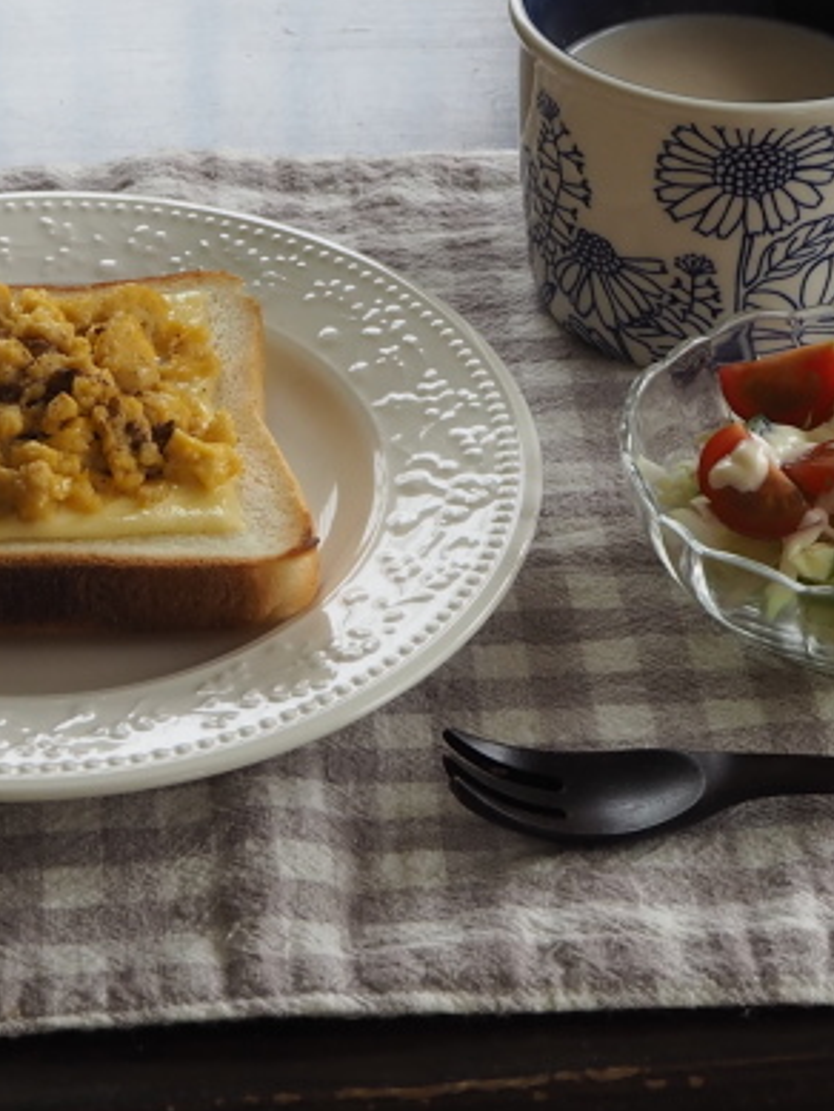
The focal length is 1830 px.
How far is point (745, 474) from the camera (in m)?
0.363
